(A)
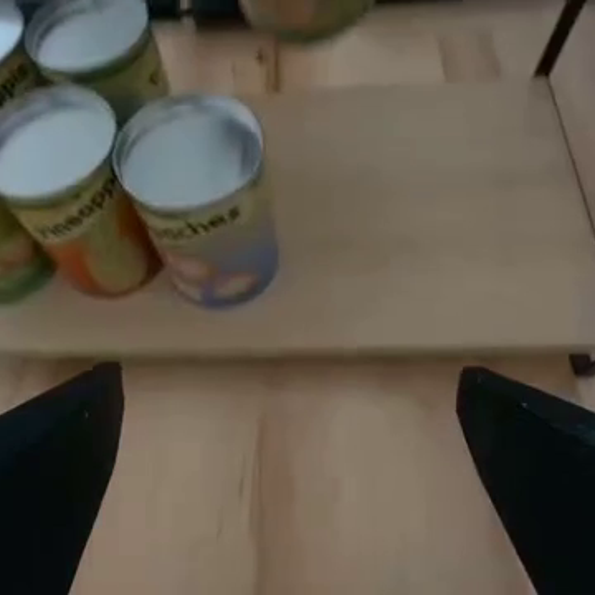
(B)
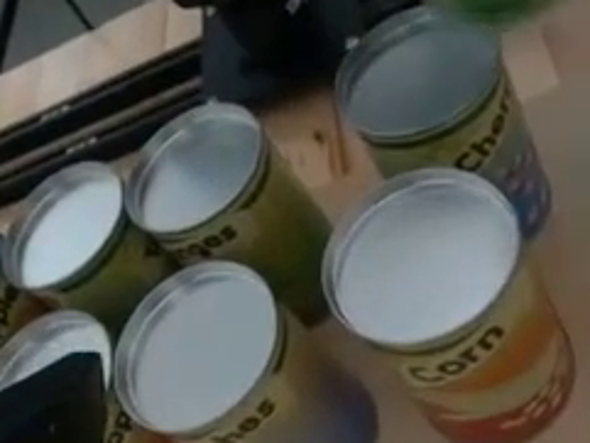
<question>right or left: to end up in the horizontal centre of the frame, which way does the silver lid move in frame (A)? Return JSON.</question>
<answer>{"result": "right"}</answer>
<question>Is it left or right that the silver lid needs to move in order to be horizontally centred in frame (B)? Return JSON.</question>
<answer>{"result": "right"}</answer>
